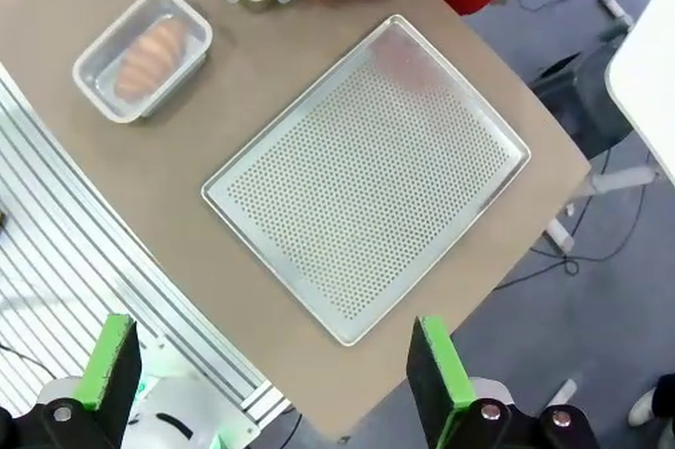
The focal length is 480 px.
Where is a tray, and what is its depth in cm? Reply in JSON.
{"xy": [369, 177], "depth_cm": 68.3}
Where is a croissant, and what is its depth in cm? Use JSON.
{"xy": [155, 55], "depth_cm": 66.2}
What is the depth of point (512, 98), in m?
0.698
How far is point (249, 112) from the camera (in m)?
0.695
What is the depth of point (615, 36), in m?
1.576
